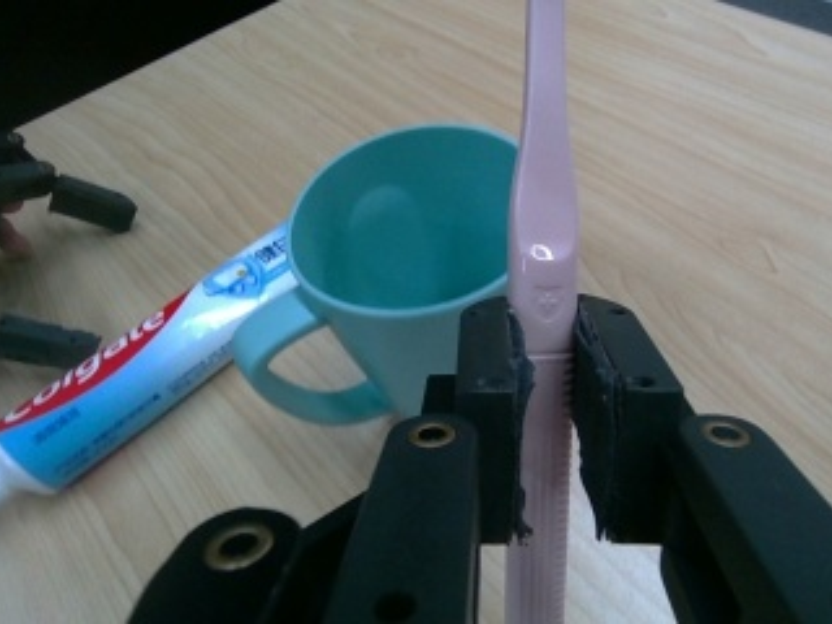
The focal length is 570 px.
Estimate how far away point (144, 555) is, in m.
0.226
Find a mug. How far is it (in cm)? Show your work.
Location: (399, 214)
Edges: (319, 421), (455, 126)
Apparent size = √((455 − 319)² + (421 − 126)²) = 325 px
Actual size ≈ 11.9 cm
Distance from the camera = focal length × actual size ÷ apparent size = 570 × 11.9 ÷ 325 = 20.9 cm
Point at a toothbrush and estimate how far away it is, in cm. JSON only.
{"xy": [544, 198], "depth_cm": 8.7}
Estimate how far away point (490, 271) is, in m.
0.245
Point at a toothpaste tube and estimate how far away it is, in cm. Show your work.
Location: (113, 396)
Edges: (103, 350), (152, 420)
Apparent size = √((152 − 103)² + (420 − 350)²) = 85 px
Actual size ≈ 3.7 cm
Distance from the camera = focal length × actual size ÷ apparent size = 570 × 3.7 ÷ 85 = 24.8 cm
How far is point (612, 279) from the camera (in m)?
0.284
